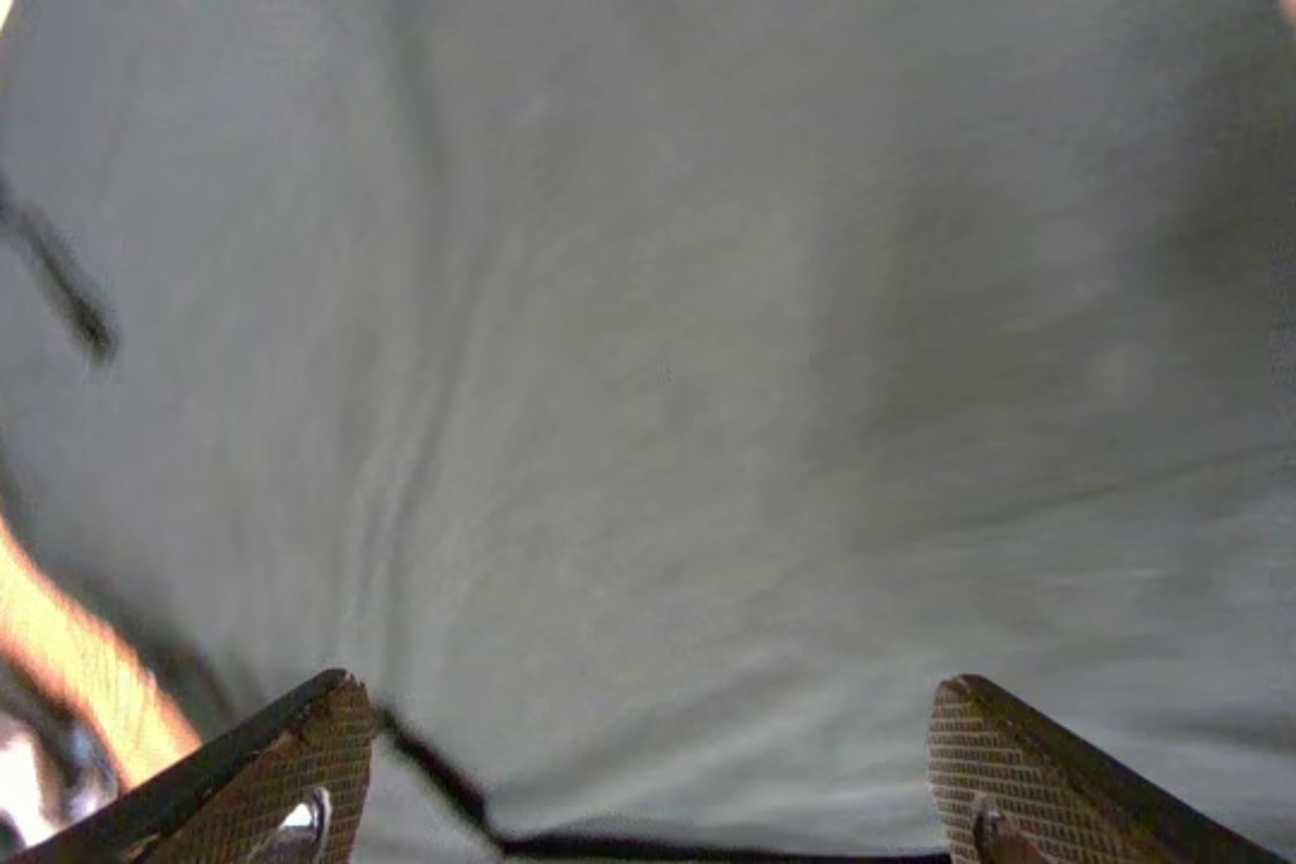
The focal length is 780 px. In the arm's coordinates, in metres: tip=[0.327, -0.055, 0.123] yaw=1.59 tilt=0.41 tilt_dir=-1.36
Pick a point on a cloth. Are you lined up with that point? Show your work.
Cloth: pixel (754, 361)
Going straight down, the gripper lands at: (853, 335)
Error right in the image: about -0.025 m
Error up in the image: about -0.012 m
Image right, in the arm's axes = (cos(yaw), sin(yaw)) = (cos(1.59), sin(1.59)) = (-0.019, 1.000)
Image up, in the arm's axes = (-sin(yaw), cos(yaw)) = (-1.000, -0.019)
Move = error right * image right + error up * image up = -0.025 * (-0.019, 1.000) + (-0.012) * (-1.000, -0.019) = (0.012, -0.025) m
New position = tip + move = (0.327, -0.055) + (0.012, -0.025) = (0.339, -0.080) m
Distance to move = sqrt(0.012^2 + (-0.025)^2) = 0.028 m
Lined up (within 0.02 m)? 0.028 >= 0.02, so no
